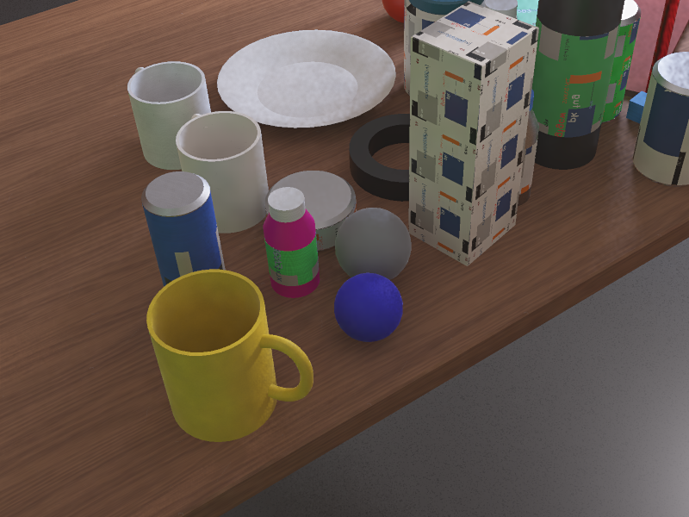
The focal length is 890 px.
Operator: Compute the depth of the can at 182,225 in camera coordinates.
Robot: 26.7 inches
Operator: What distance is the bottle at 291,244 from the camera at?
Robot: 29.1 inches
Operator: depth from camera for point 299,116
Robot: 38.4 inches
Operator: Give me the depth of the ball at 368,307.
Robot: 27.7 inches
